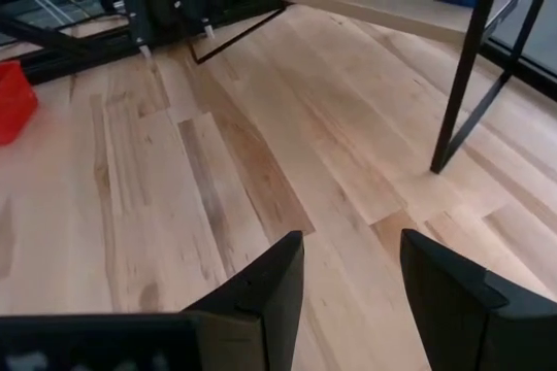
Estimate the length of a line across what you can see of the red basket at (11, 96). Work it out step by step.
Real span ≈ 10.2 cm
Edges: (12, 62), (12, 140)
Apparent span = 140 − 62 = 78 px
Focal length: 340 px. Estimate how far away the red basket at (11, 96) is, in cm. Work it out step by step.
Distance from the camera = focal length × real span ÷ apparent span = 340 × 10.2 ÷ 78 = 44.5 cm
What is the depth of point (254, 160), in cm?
37.3
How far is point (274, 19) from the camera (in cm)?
58.2
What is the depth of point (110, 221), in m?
0.338
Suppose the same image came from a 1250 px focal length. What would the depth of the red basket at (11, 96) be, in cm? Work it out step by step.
Distance from the camera = focal length × real span ÷ apparent span = 1250 × 10.2 ÷ 78 = 163.5 cm
